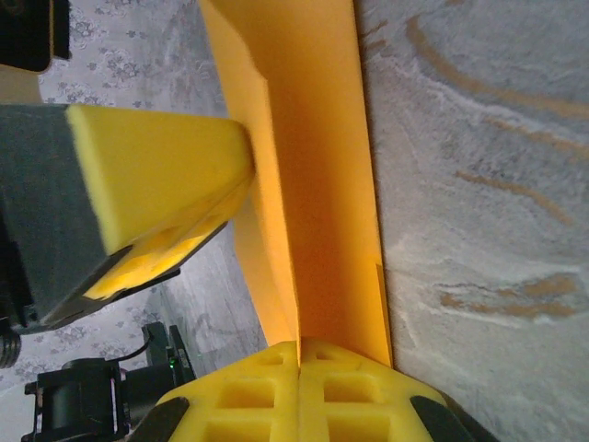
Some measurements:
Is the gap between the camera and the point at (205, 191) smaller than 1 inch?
No
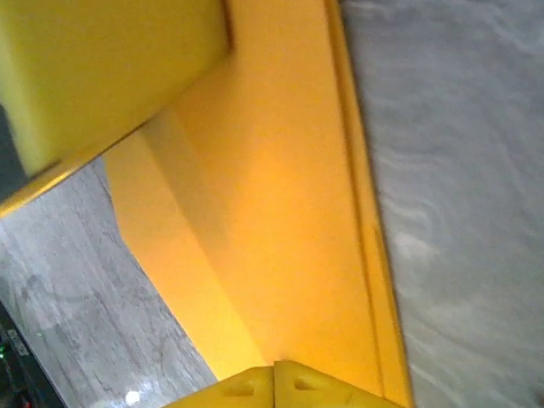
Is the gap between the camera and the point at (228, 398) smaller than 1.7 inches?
No
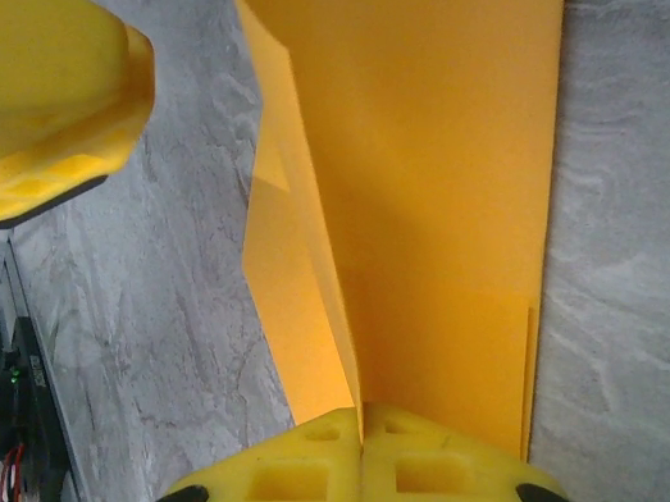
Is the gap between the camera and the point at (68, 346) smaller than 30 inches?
Yes
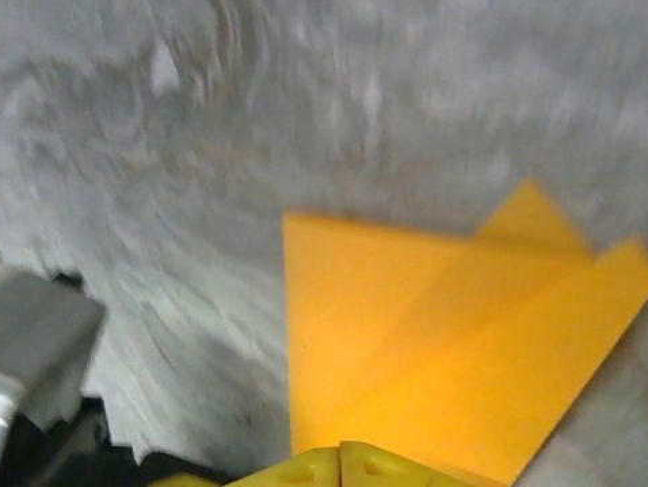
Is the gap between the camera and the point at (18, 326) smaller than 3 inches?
No
